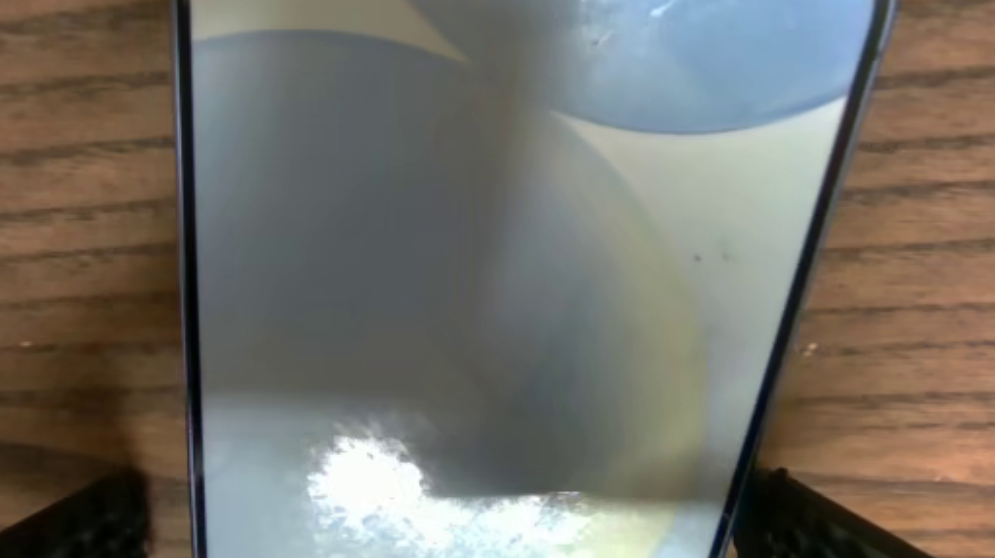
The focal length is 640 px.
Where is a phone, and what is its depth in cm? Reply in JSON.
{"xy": [517, 127], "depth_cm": 7.0}
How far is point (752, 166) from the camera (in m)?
0.07
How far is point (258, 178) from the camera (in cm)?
7.3
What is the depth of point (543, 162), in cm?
7.2
